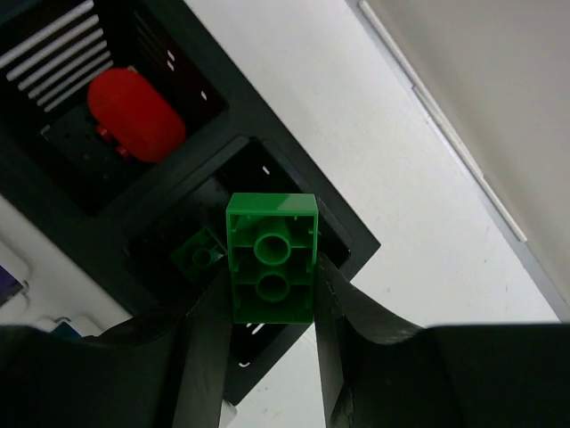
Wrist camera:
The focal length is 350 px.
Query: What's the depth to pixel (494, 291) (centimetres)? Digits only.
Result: 38.6
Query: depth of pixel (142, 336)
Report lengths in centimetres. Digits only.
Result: 6.8
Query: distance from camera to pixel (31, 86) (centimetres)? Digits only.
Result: 17.5
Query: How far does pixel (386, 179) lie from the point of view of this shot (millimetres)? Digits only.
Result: 338
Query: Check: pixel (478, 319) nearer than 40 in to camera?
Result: Yes
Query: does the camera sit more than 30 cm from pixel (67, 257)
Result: No
